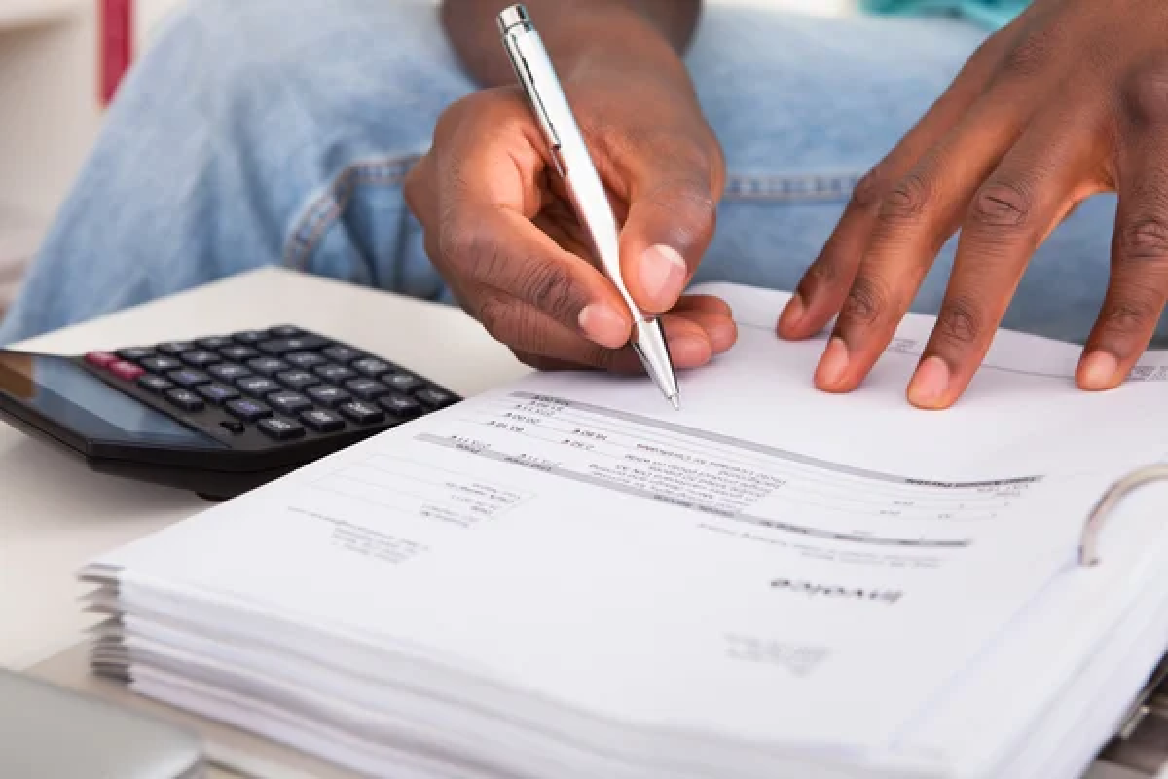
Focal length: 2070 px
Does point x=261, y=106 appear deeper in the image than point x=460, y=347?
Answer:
Yes.
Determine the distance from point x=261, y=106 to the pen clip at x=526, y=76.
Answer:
Roughly 233 millimetres.
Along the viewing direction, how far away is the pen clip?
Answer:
Roughly 577 millimetres.
